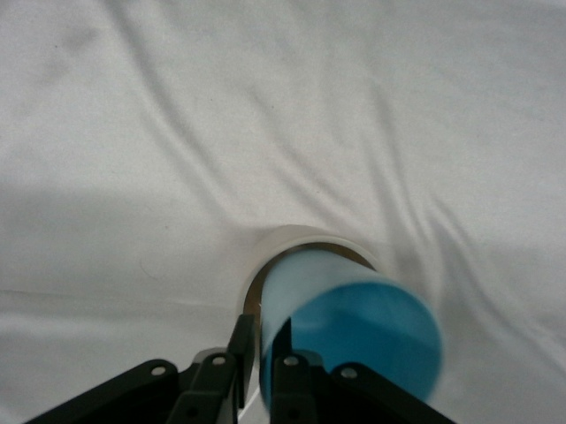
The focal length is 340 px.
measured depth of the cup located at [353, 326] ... 19.5 centimeters
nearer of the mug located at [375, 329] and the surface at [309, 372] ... The surface at [309, 372]
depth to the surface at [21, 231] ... 25.5 centimeters
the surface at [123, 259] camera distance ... 26.4 centimeters
